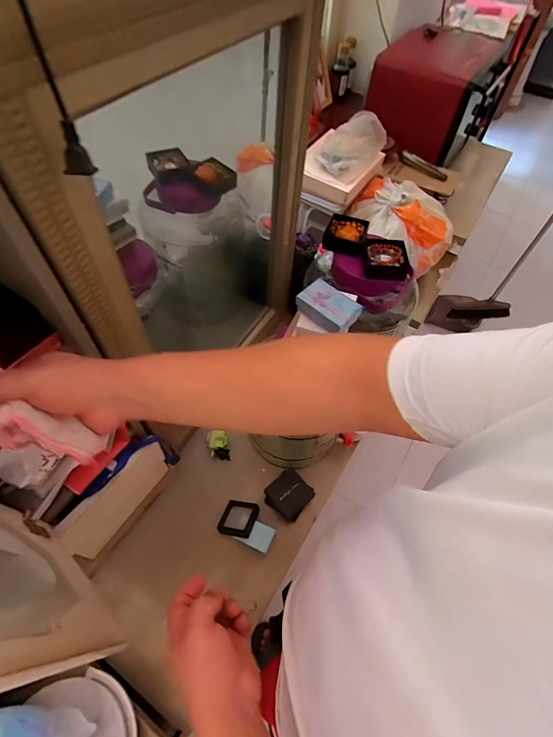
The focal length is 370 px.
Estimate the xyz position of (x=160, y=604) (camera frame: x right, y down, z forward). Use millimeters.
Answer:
(-229, 469, 751)

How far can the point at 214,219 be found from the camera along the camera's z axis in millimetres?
936

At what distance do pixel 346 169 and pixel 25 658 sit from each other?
3.472 feet

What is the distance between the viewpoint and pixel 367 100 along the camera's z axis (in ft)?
3.946

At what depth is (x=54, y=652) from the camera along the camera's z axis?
30.6 cm

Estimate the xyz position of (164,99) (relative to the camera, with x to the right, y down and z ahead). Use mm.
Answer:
(-359, -863, 1194)

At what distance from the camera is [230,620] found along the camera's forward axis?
1.364 ft

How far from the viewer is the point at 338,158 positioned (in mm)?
918

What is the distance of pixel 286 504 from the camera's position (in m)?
0.787

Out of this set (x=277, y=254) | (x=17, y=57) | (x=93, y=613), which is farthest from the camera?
(x=277, y=254)

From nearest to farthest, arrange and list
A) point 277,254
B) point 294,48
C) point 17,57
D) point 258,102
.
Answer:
point 17,57
point 294,48
point 277,254
point 258,102

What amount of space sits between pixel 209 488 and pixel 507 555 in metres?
0.740

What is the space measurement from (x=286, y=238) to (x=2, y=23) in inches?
27.10

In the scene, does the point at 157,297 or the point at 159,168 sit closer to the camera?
the point at 159,168

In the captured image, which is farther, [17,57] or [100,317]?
[100,317]

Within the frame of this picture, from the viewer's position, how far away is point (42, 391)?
0.324 metres

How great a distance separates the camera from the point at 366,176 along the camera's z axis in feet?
3.227

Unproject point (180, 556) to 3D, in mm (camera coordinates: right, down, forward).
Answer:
(-204, 400, 801)

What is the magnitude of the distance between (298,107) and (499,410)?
622 millimetres

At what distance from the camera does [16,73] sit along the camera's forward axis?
0.264m

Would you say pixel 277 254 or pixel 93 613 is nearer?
pixel 93 613

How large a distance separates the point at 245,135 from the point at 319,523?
1224 millimetres
